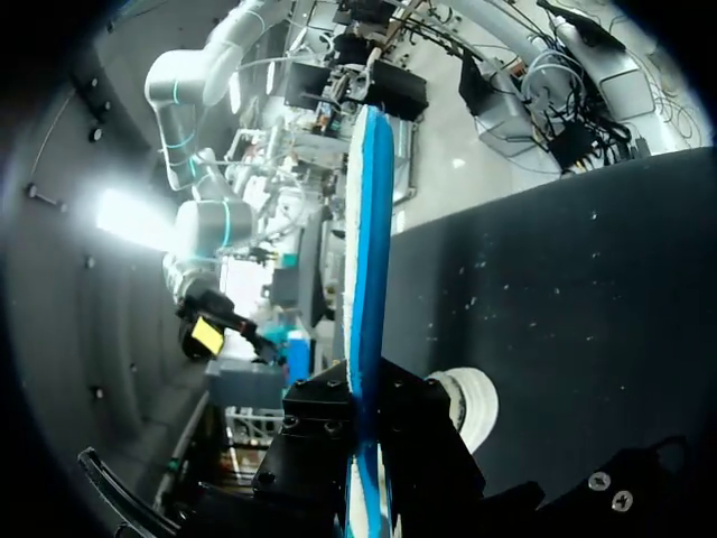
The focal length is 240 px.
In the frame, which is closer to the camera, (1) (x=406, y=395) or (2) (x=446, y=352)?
(1) (x=406, y=395)

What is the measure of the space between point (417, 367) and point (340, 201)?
3.169 meters

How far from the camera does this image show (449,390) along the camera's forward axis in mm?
174

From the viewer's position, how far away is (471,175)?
46.52 inches

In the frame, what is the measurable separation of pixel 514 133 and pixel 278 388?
2156mm

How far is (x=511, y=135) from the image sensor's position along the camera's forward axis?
2.168ft

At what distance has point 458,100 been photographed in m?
1.257

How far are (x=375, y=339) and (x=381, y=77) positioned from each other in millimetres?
2183

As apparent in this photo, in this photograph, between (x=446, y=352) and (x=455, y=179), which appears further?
(x=455, y=179)

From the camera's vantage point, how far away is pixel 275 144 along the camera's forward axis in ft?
4.972

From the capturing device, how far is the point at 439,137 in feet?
4.847

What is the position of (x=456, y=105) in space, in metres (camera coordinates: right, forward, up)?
(0.649, 1.281, 1.212)

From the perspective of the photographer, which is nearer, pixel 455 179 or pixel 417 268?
pixel 417 268

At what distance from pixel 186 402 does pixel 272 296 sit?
11.746 ft

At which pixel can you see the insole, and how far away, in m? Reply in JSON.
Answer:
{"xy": [369, 258], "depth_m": 0.073}

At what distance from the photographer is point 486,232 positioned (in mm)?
217

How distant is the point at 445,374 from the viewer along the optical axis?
0.630 feet

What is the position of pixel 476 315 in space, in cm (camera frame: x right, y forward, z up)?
(11.2, 21.9, -4.0)
